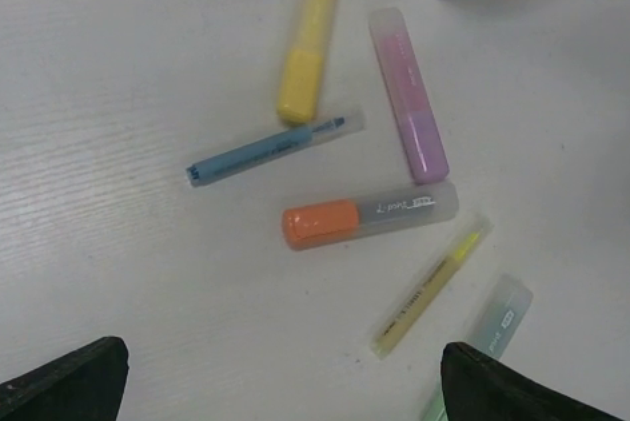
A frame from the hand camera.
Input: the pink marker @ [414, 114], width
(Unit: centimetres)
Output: ~2.2 centimetres
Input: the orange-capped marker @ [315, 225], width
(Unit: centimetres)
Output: ~2.3 centimetres
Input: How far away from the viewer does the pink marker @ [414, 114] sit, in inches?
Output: ~13.2 inches
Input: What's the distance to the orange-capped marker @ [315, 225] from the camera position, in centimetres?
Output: ~31.3 centimetres
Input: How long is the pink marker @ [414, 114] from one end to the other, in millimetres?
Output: ~120 millimetres
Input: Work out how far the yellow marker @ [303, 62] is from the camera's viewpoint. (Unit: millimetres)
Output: ~319 millimetres
